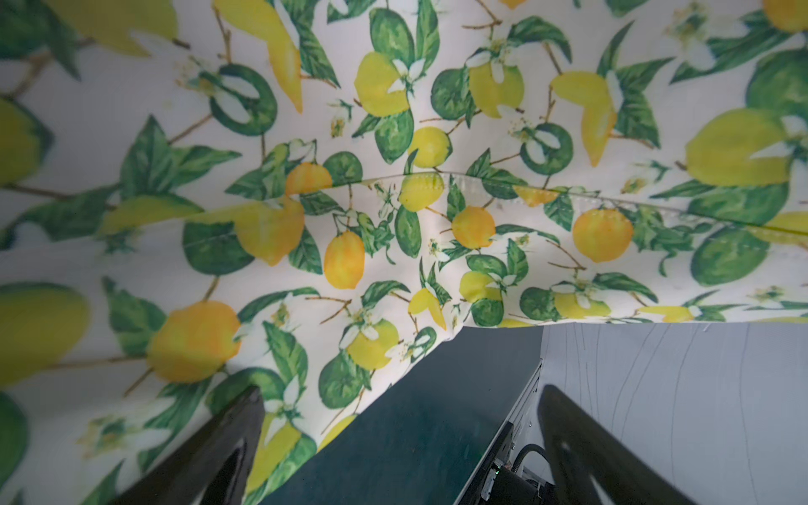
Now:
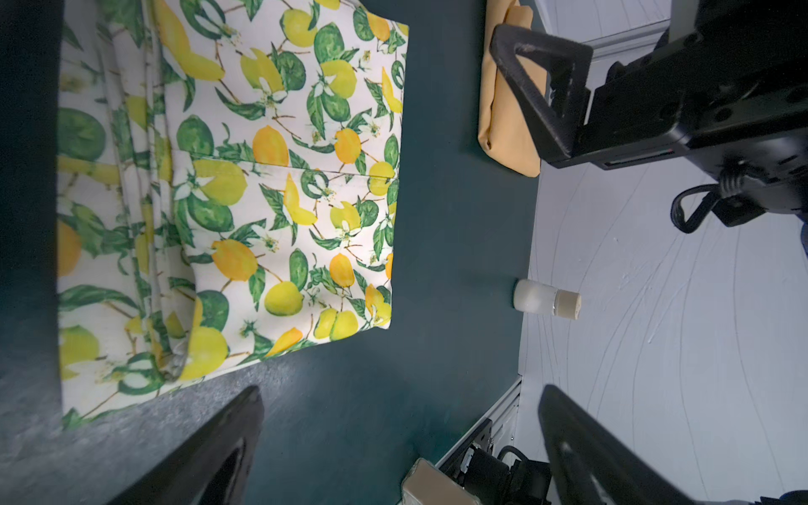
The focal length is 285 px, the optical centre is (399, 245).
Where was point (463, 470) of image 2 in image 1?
[485, 497]
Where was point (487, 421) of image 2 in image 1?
[509, 425]
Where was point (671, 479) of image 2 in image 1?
[712, 480]
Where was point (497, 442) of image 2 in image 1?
[515, 442]
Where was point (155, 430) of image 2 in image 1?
out of view
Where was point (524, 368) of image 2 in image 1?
[546, 350]
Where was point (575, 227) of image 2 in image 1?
hidden
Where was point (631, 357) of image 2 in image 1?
[678, 351]
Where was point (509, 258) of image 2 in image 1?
hidden
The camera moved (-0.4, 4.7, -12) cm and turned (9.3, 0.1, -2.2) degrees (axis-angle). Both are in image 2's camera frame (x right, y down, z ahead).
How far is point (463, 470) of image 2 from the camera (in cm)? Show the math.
Match in image 1: (485, 497)
Lens distortion: small, but non-square pixels can throw off triangulation
Depth by eye ≈ 43.5 cm
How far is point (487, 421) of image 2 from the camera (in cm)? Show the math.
Match in image 1: (509, 425)
Lens distortion: small, but non-square pixels can throw off triangulation
Depth by eye ≈ 51.2 cm
